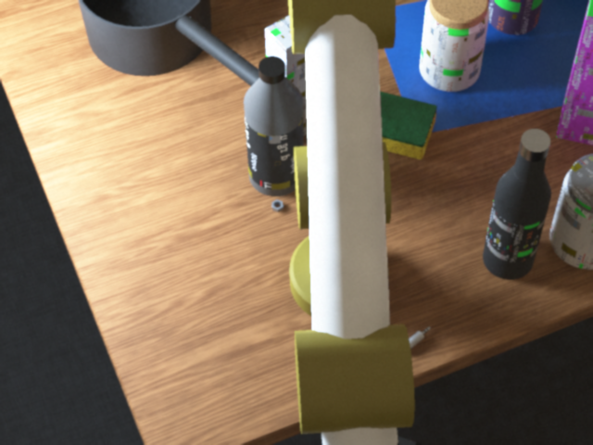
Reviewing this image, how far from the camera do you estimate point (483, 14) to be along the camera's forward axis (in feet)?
5.236

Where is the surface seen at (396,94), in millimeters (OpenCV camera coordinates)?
(127, -164, 1699)

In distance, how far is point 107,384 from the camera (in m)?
2.373

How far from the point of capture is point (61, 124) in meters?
1.677

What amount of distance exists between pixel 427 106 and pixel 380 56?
4.92 inches

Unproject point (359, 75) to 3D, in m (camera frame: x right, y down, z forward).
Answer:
(0.056, -0.131, 1.184)

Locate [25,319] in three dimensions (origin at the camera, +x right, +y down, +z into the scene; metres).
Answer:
(-0.498, 0.178, 2.447)

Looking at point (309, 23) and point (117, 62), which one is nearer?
point (309, 23)

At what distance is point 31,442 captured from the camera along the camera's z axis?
231.3 centimetres

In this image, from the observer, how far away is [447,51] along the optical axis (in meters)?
1.630

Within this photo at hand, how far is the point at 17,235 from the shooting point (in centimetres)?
254.6

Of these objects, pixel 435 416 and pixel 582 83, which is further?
pixel 435 416

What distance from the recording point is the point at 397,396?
1.087 m

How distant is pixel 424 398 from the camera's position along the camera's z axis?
235.2 cm

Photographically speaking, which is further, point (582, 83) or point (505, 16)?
point (505, 16)

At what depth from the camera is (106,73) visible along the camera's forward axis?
1722 mm

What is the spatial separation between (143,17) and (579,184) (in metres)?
0.640

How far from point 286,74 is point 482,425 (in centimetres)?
100.0

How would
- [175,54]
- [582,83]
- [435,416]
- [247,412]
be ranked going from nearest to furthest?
[247,412], [582,83], [175,54], [435,416]

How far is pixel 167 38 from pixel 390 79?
29.0cm

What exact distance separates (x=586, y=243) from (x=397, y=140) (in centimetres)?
26.8

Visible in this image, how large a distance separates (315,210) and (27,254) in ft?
4.810

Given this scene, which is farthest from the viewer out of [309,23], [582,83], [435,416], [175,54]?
[435,416]
